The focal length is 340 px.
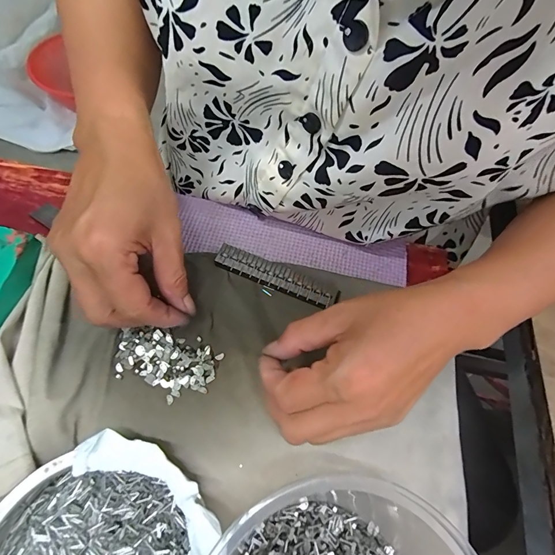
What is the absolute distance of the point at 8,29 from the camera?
1.31 meters

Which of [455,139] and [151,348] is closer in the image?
[455,139]

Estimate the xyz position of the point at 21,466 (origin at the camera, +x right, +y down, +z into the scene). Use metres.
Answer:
(-0.144, 0.106, 0.193)

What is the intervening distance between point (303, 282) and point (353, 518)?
15.7cm

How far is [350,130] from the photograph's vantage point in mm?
193

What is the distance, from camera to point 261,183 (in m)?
0.26

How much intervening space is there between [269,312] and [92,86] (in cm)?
19.0

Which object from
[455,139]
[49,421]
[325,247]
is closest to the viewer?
[455,139]

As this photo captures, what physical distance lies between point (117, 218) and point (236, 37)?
0.12 metres

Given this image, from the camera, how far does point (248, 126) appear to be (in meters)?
0.24

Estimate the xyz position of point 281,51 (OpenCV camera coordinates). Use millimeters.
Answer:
(2, -120, 183)

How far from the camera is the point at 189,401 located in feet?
0.77

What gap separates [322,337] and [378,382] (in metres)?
0.04

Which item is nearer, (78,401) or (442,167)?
(442,167)

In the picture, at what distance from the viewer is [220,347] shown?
0.818 feet

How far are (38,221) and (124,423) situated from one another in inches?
7.32

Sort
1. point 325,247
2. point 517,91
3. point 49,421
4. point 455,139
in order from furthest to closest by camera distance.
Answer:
1. point 325,247
2. point 49,421
3. point 455,139
4. point 517,91

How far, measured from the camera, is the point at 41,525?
194mm

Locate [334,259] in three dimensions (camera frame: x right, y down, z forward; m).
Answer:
(0.049, -0.016, 0.294)

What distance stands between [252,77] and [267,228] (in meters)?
0.13

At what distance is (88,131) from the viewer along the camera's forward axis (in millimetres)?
208

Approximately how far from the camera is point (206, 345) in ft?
0.82

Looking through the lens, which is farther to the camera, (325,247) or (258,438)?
(325,247)
